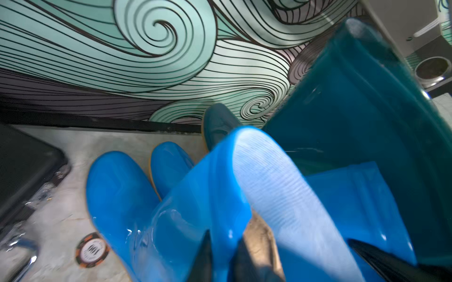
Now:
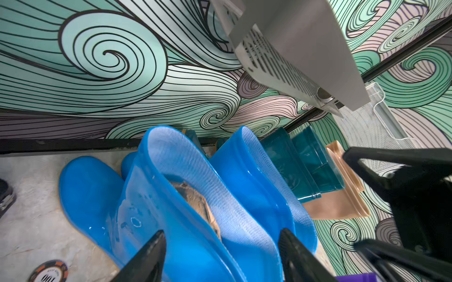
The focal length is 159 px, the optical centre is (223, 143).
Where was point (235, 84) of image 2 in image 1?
[287, 67]
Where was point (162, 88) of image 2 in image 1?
[207, 68]
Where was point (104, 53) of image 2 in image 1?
[154, 24]
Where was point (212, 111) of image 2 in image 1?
[255, 99]
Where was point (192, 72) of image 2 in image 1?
[241, 49]
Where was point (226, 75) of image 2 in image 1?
[279, 55]
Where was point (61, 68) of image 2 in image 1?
[113, 41]
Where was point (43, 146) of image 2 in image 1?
[96, 123]
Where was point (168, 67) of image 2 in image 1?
[217, 42]
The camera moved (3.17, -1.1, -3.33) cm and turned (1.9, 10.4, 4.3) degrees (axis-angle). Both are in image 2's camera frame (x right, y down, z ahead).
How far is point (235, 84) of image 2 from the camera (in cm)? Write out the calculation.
Match in image 1: (287, 67)
Lens distortion: small
Without the rotation = (287, 67) rotated by (-1.9, -10.4, -4.3) degrees = (250, 74)
Shift in x = 250 - 235 = 15 px
Pixels from centre = 250 - 223 = 27 px
Depth = (focal length · move right - pixels from centre · move ahead) / shift = (159 · 3.17 - 27 · (-3.33)) / 15 = (504.03 - (-89.91)) / 15 = 593.94 / 15 = 39.6 cm
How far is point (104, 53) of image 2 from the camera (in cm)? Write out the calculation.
Match in image 1: (154, 24)
Lens distortion: small, but non-square pixels can throw off triangulation
Estimated depth ≈ 22.6 cm
